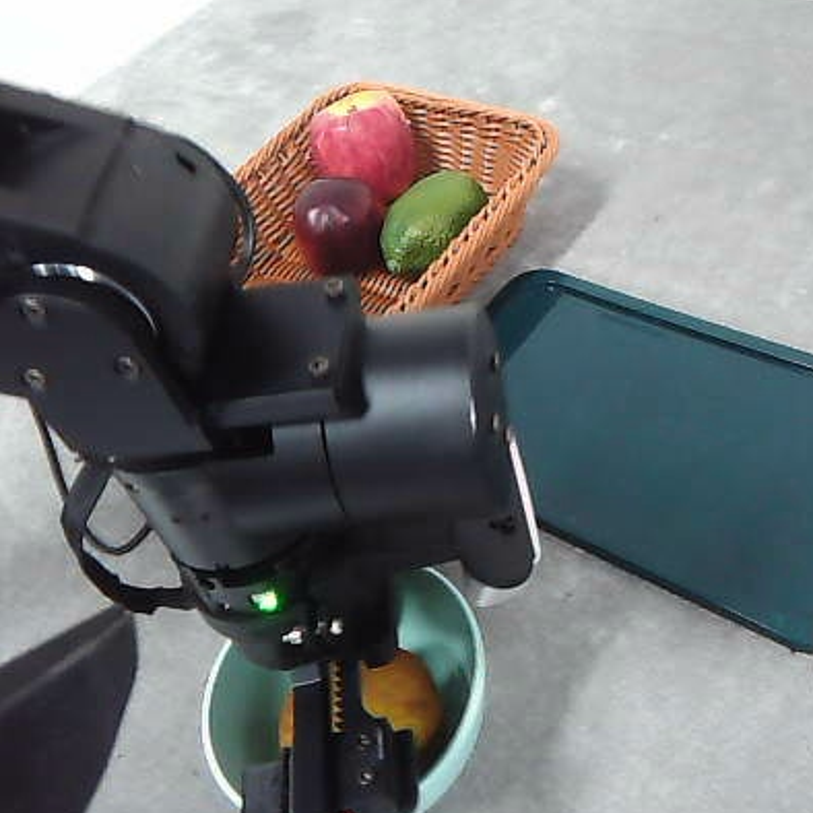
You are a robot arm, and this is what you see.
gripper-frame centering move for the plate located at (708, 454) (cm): right: 12.0, then down: 12.5
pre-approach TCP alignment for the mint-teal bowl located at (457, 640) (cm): left: 0.9, then down: 16.8
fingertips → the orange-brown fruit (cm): 27.7
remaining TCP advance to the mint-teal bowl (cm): 23.7
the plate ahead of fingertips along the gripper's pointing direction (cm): 33.7
